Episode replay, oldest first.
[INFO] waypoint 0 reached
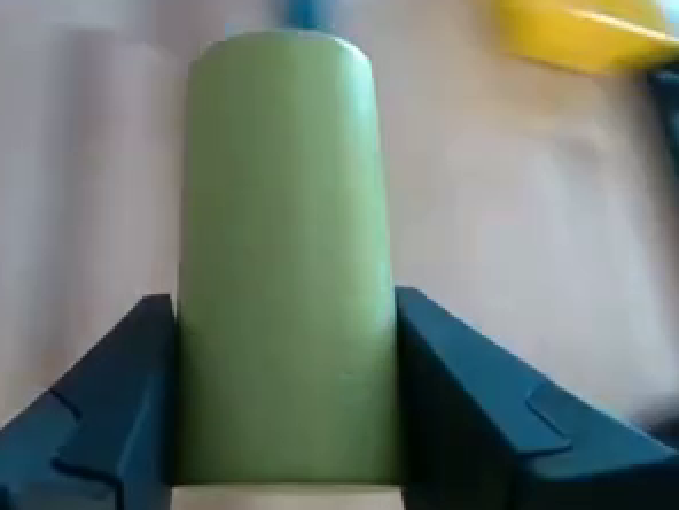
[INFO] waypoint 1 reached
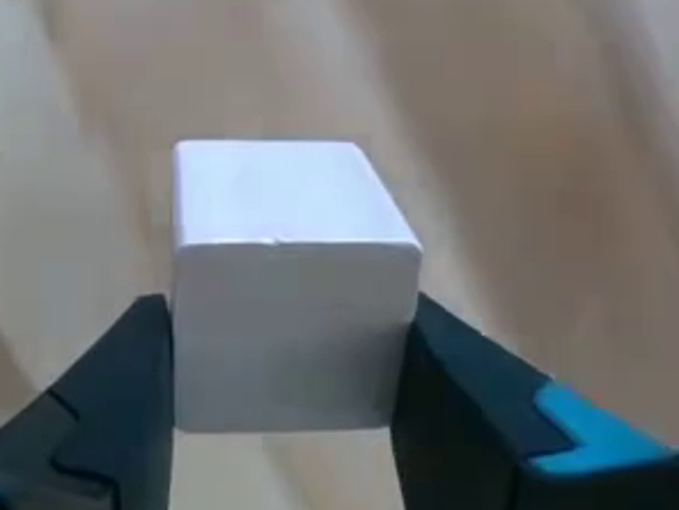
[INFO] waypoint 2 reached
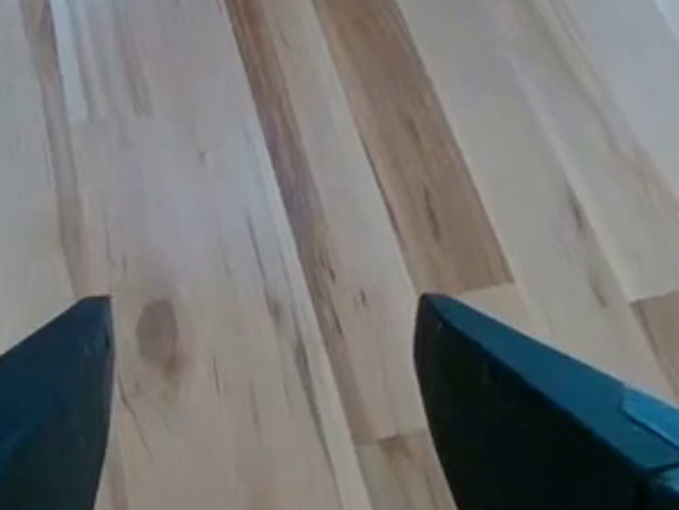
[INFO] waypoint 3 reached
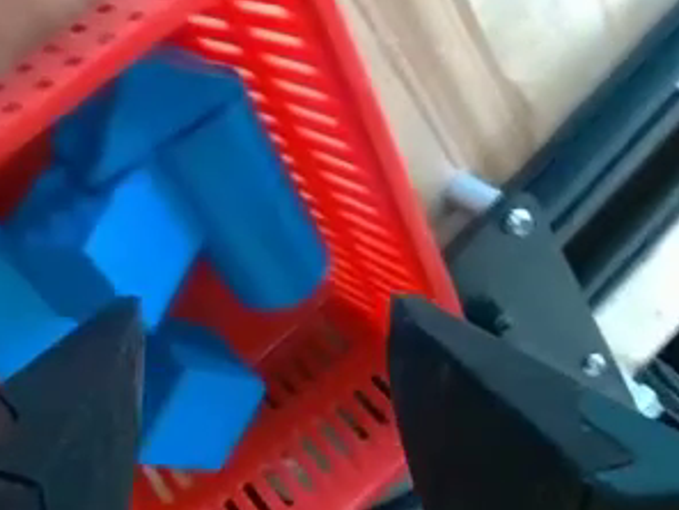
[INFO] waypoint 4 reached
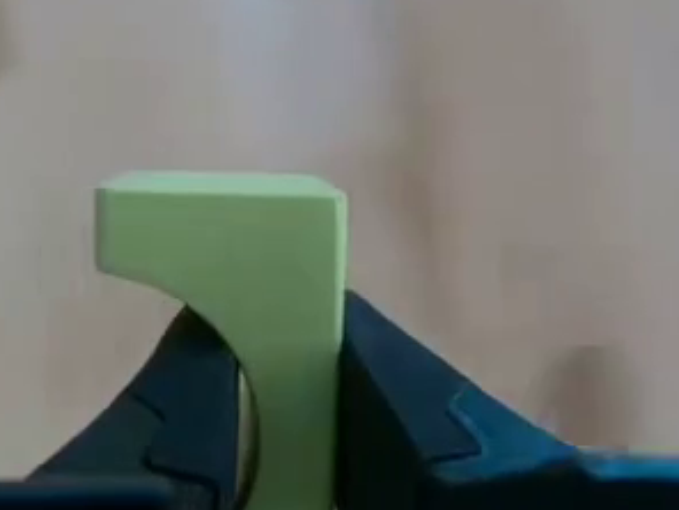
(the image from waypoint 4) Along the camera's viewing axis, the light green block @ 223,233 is 85 mm out.
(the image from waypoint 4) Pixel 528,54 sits 173 mm from the camera.
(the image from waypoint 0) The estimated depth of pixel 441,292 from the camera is 377 mm.
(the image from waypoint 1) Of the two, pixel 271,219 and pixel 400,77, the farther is pixel 400,77.
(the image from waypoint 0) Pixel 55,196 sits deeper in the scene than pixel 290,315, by 179 mm.
